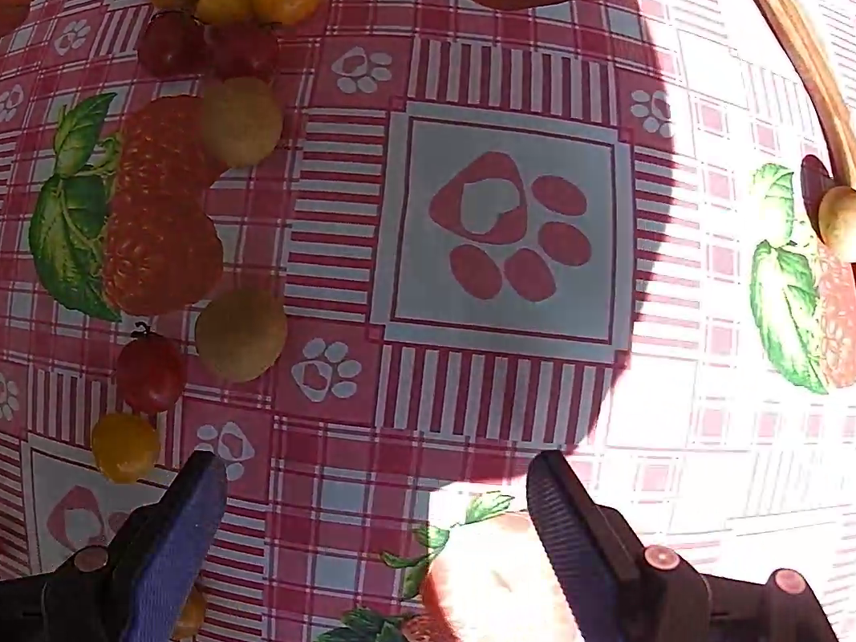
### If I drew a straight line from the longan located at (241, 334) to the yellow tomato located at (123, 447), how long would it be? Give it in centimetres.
5.2 cm.

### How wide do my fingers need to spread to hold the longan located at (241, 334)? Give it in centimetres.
2.7 cm.

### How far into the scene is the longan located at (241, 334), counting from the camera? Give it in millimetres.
123 mm.

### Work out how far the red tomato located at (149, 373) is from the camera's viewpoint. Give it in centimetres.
12.9 cm.

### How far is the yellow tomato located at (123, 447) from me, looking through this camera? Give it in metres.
0.129 m.

